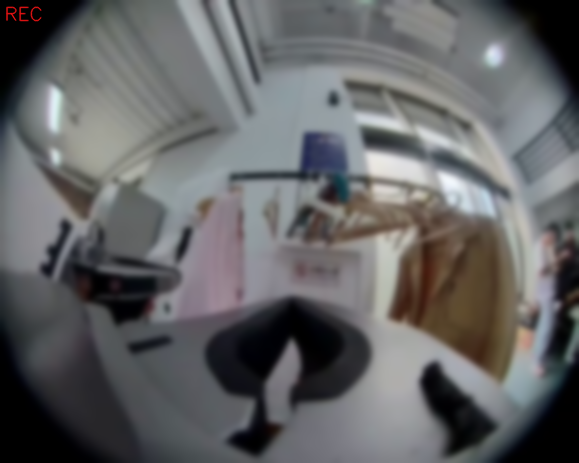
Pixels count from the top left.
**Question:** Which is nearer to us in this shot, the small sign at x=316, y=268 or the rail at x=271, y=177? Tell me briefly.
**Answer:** Closer: the rail

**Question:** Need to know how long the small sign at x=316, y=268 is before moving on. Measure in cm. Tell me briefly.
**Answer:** 24.7 centimetres or so.

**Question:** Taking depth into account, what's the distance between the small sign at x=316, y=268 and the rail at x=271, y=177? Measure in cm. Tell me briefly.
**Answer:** About 48.9 centimetres apart.

